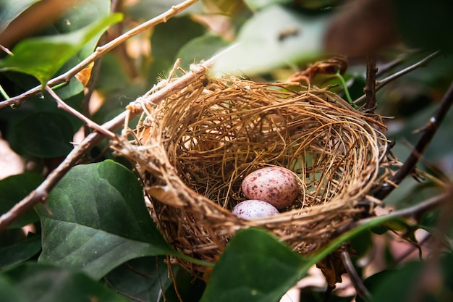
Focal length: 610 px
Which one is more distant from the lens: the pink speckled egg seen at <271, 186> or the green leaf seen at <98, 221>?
My answer is the pink speckled egg.

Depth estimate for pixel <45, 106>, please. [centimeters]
It's 25.3 cm away.

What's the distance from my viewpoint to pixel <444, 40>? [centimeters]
13.7 cm, roughly.

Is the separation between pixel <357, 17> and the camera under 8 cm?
no

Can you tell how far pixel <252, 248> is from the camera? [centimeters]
Estimated at 15.6 cm.

